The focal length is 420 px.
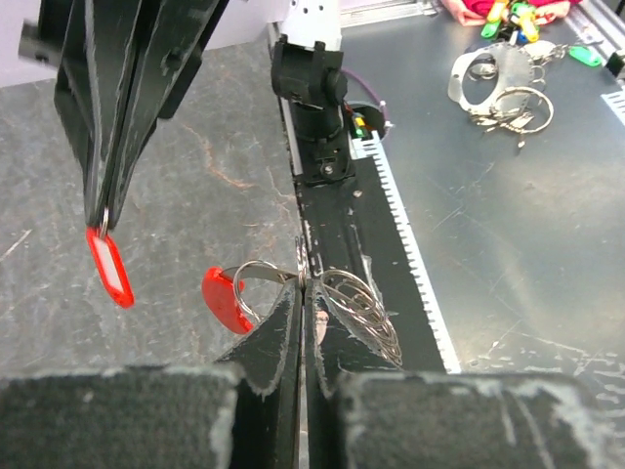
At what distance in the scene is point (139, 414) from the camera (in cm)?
3.1

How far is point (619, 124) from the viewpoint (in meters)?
0.59

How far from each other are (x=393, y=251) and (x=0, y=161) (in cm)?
61.5

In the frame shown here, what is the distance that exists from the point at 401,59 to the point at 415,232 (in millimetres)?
345

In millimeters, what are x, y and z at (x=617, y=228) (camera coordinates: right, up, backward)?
(362, 8, -500)

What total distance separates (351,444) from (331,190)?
0.54 metres

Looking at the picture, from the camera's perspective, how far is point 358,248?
51.2cm

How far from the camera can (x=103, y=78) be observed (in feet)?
0.56

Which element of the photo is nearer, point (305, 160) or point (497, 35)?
point (305, 160)

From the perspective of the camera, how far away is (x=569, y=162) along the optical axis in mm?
558

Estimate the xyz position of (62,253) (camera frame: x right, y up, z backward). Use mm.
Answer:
(-328, -25, -545)

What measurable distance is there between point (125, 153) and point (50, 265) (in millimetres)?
444

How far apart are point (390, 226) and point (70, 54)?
0.40m

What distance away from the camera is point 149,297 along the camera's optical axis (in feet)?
1.64

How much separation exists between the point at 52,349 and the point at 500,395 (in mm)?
553

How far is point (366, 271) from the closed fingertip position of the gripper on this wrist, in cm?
35.3

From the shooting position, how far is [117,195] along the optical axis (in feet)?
0.61

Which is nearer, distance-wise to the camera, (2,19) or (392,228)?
(392,228)

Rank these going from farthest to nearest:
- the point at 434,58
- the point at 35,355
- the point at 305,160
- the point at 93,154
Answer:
the point at 434,58 → the point at 305,160 → the point at 35,355 → the point at 93,154

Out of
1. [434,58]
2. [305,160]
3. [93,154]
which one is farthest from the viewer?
[434,58]

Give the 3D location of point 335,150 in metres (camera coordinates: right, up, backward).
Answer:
(0.031, 0.115, -0.584)

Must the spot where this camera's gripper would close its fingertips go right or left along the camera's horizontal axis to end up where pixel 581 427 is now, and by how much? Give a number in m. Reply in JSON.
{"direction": "right", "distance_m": 0.023}

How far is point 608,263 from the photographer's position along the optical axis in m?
0.48

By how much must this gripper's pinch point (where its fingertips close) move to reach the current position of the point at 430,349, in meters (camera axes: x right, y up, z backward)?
(0.125, -0.100, -0.289)

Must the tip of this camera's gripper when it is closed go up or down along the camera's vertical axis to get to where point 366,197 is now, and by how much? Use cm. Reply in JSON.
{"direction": "up", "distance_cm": 6.7}

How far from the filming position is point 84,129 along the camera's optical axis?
204 mm

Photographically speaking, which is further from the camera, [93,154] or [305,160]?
[305,160]
